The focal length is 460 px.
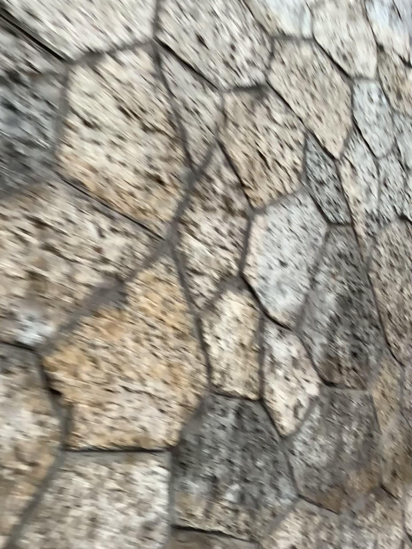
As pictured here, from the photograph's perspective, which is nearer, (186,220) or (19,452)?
(19,452)

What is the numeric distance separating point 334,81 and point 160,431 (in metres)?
1.41

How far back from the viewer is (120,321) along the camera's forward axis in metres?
1.10

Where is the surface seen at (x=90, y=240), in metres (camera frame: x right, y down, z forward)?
(-0.27, -0.07, 1.06)

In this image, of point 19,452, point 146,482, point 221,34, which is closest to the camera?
point 19,452

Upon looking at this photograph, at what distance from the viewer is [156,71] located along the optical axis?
3.97 feet

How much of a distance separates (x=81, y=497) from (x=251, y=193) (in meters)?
0.93

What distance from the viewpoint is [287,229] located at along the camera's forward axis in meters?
1.51

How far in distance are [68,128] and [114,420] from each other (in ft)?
2.23

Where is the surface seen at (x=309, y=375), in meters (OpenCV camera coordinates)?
(0.35, 0.36, 1.54)

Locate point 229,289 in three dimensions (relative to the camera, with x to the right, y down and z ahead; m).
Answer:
(0.07, 0.06, 1.33)

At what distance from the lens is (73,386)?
1.01 m

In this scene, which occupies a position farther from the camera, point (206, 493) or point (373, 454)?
point (373, 454)

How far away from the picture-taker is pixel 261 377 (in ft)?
4.57

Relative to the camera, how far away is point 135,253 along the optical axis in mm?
1134

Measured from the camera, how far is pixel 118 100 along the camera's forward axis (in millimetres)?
1130

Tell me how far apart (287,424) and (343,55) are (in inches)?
55.4

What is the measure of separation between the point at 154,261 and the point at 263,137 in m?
0.59

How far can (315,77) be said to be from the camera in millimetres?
1671

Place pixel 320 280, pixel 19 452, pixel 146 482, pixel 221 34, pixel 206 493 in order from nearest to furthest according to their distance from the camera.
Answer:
pixel 19 452, pixel 146 482, pixel 206 493, pixel 221 34, pixel 320 280

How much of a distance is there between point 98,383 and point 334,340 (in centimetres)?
93

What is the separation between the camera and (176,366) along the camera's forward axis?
120 centimetres

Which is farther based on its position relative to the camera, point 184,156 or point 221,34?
point 221,34
